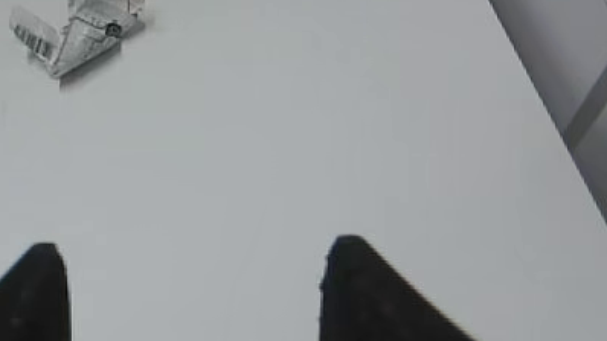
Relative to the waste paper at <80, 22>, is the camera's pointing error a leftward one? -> No
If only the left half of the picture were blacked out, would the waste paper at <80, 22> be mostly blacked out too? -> Yes
